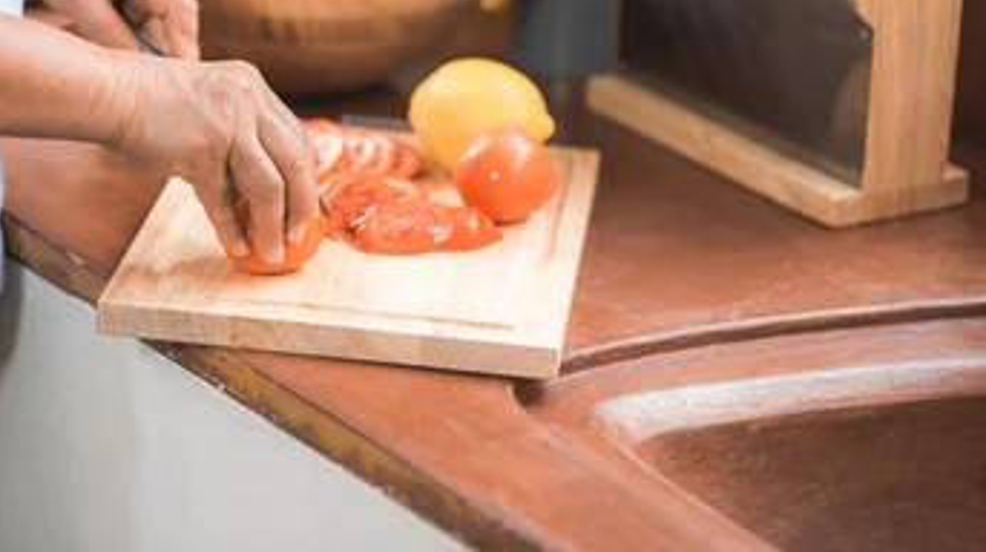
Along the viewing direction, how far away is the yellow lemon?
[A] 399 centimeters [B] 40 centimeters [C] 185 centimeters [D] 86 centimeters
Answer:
[C] 185 centimeters
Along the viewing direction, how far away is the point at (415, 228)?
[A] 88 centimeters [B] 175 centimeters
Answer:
[B] 175 centimeters
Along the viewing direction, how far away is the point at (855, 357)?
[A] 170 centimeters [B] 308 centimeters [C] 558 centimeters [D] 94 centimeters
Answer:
[A] 170 centimeters
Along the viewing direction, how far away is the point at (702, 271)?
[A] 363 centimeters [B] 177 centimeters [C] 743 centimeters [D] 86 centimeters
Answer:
[B] 177 centimeters
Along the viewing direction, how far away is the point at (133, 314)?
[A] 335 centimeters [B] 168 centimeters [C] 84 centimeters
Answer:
[B] 168 centimeters
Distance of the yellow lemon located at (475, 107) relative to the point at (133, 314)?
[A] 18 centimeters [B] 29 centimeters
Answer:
[B] 29 centimeters
